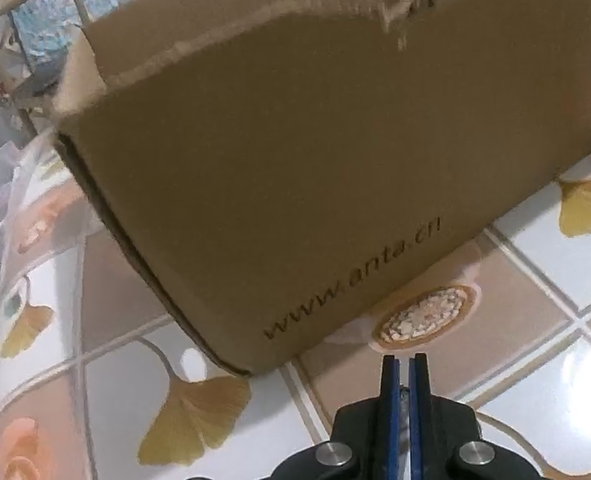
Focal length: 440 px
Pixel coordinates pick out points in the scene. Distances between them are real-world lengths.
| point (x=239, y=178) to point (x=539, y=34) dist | 11 centimeters |
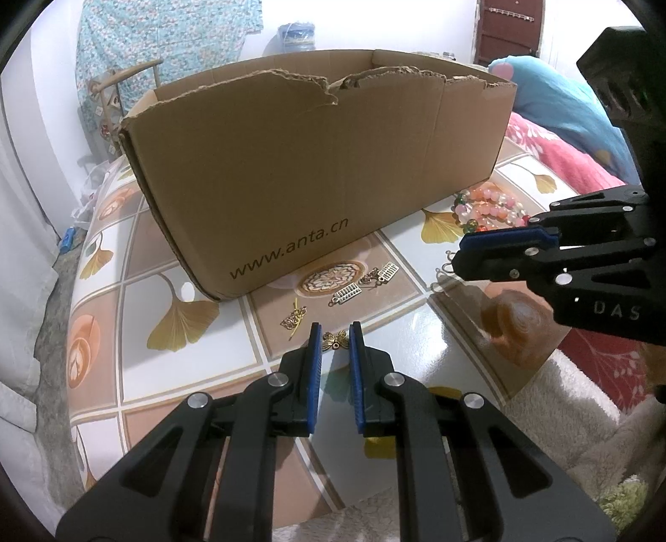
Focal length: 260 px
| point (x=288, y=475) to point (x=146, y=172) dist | 13 centimeters |
